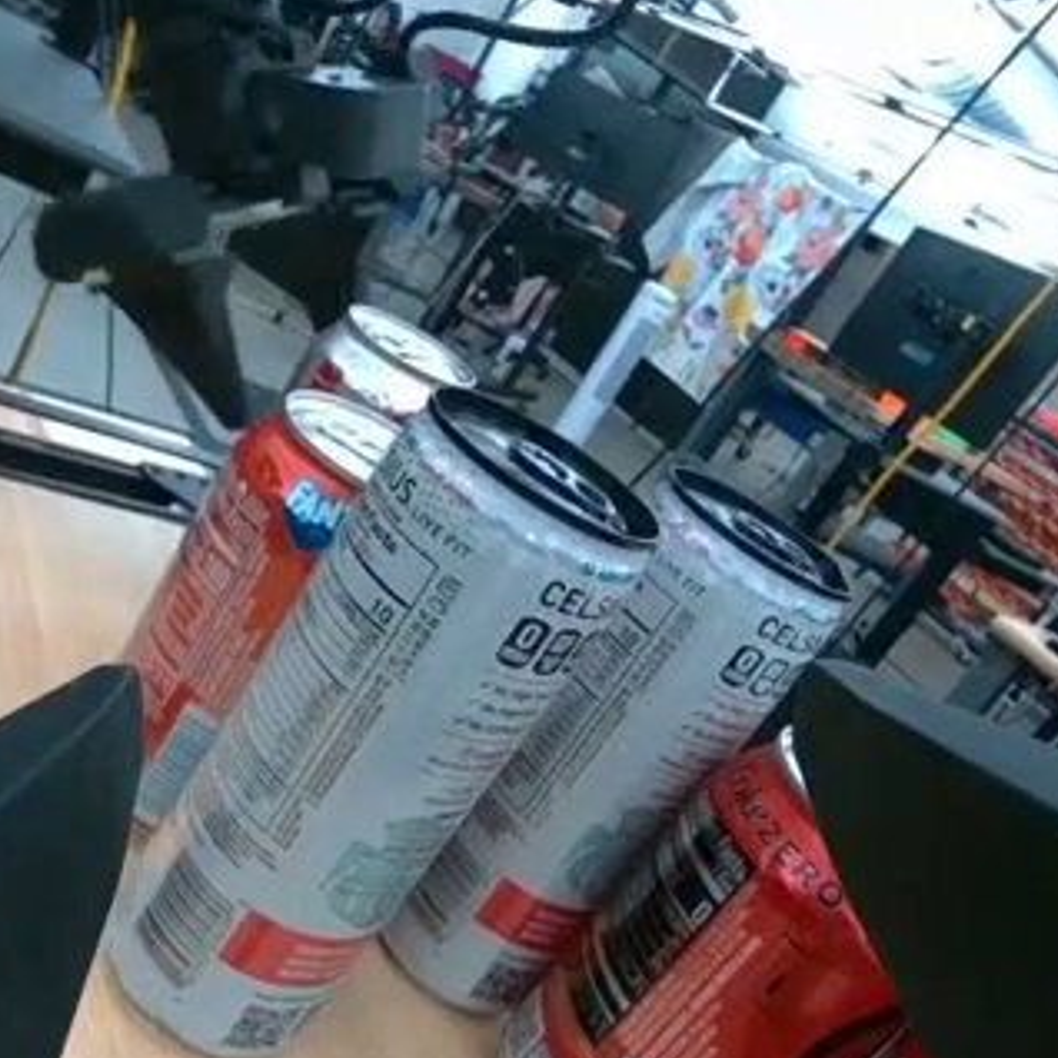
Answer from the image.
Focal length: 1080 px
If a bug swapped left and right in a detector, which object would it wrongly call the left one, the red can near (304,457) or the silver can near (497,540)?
the silver can
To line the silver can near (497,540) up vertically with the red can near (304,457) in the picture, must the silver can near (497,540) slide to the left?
yes
